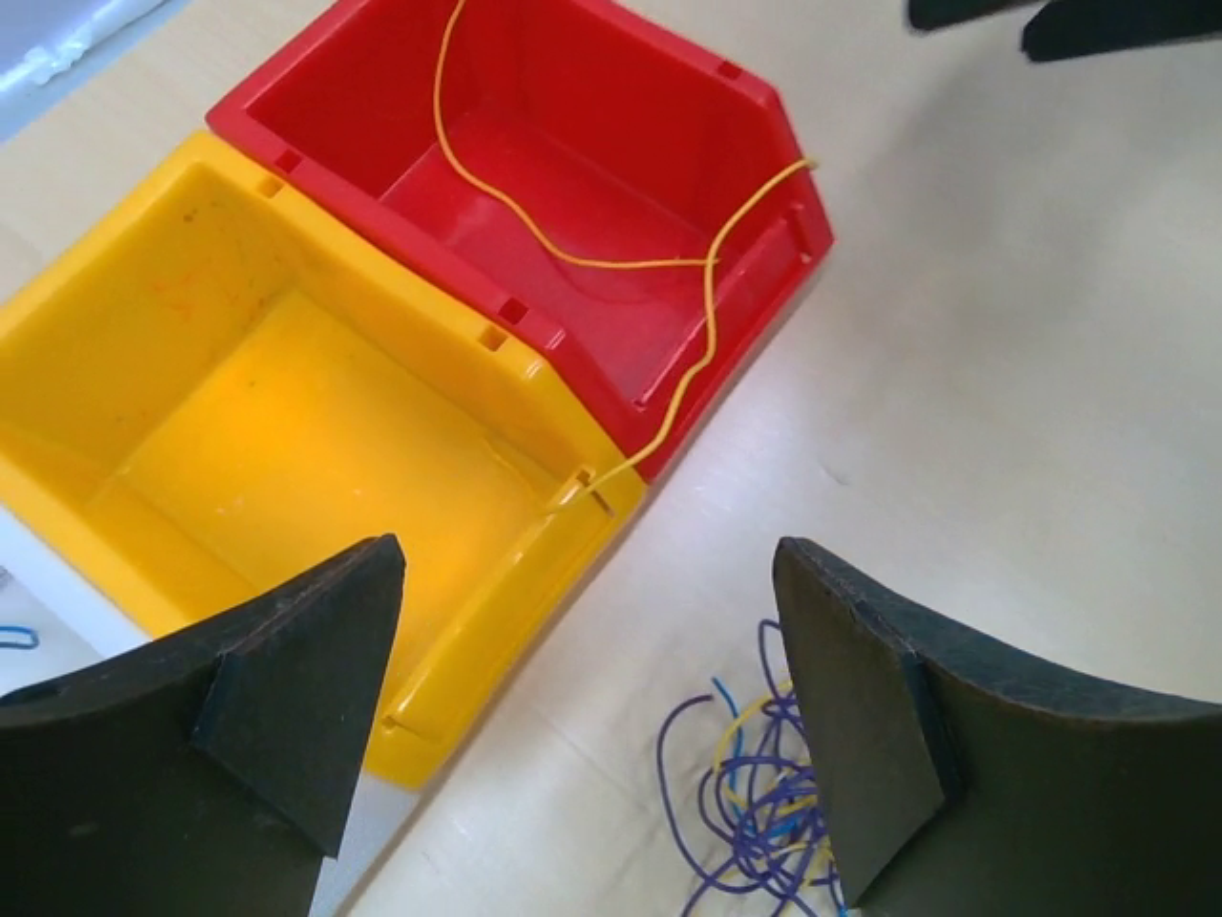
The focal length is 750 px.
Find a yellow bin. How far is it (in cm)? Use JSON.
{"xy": [239, 396], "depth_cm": 28.3}
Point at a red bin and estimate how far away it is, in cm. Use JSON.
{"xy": [621, 132], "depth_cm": 28.8}
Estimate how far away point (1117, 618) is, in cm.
26.6
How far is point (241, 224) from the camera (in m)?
0.25
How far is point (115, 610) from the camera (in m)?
0.19
